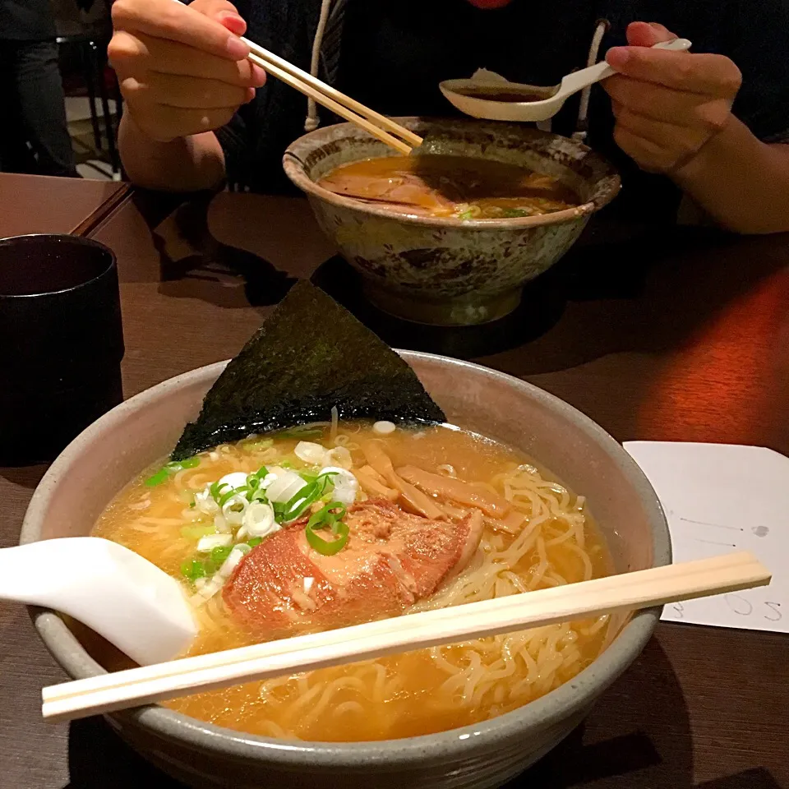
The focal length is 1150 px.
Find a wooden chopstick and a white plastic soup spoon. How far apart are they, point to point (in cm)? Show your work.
Wooden chopstick: at (402, 636), depth ≈ 33.0 cm
White plastic soup spoon: at (530, 105), depth ≈ 58.6 cm
Gap in the image plane ≈ 22.6 cm
Depth gap = 58.6 − 33.0 = 25.6 cm
Total distance = √(gap in the image plane² + depth gap²) = √(22.6² + 25.6²) = 34.1 cm
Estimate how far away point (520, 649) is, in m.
0.38
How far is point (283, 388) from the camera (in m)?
0.46
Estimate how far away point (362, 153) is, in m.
0.64
